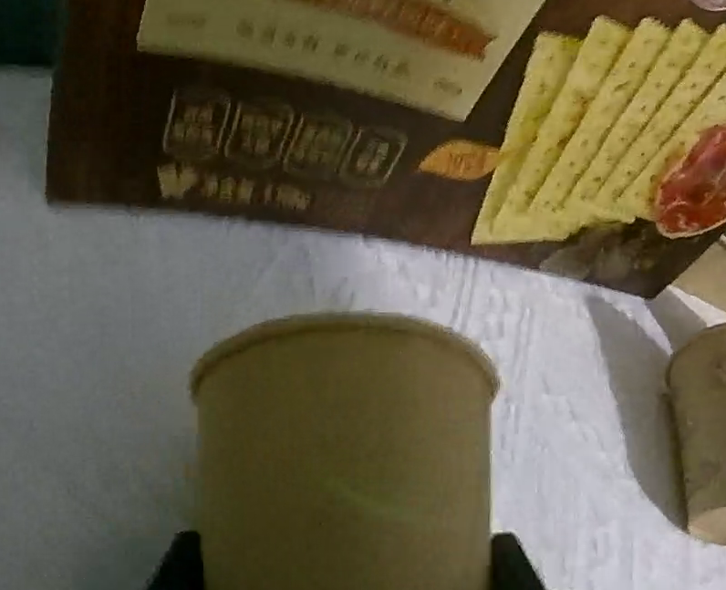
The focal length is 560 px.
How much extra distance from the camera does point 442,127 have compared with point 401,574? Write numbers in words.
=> Eleven centimetres
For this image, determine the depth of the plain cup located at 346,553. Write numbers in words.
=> Eight centimetres
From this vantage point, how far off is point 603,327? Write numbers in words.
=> Twenty-seven centimetres
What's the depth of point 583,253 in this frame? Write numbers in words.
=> Twenty-seven centimetres
